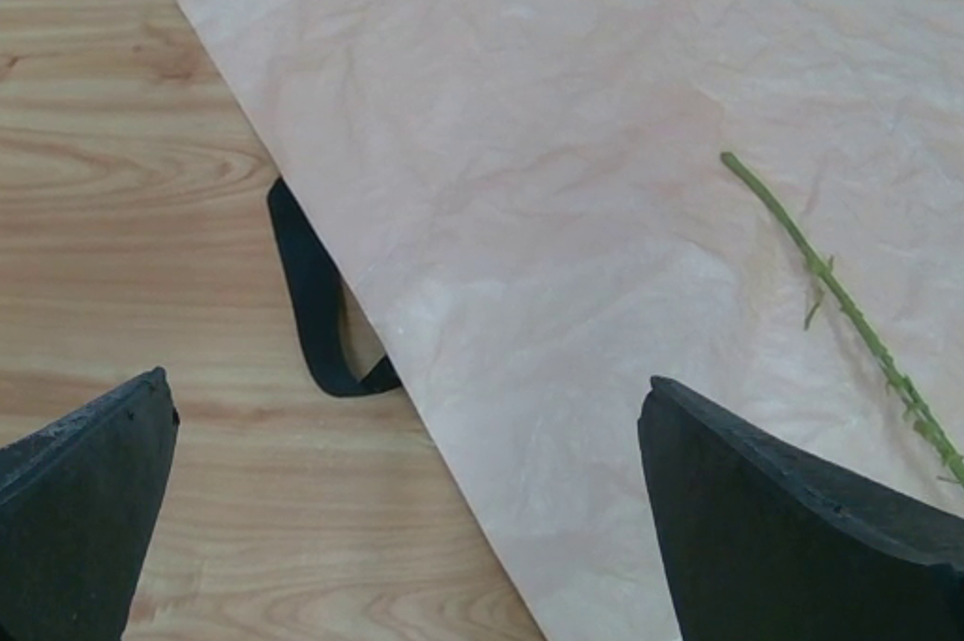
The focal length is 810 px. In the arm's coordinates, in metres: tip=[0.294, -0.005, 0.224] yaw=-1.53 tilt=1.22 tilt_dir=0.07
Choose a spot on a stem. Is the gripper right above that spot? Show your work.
Stem: at (899, 383)
Going straight down, the gripper lands at: (450, 495)
Error right in the picture ≈ 0.194 m
Error up in the picture ≈ 0.046 m
Picture right, in the arm's axes = (cos(yaw), sin(yaw)) = (cos(-1.53), sin(-1.53)) = (0.041, -0.999)
Picture up, in the arm's axes = (-sin(yaw), cos(yaw)) = (0.999, 0.041)
Move = error right * picture right + error up * picture up = 0.194 * (0.041, -0.999) + 0.046 * (0.999, 0.041) = (0.054, -0.192) m
Target = tip + move = (0.294, -0.005) + (0.054, -0.192) = (0.348, -0.197) m
Distance to move = sqrt(0.054^2 + (-0.192)^2) = 0.199 m
Lined up (within 0.02 m)? 0.199 >= 0.02, so no
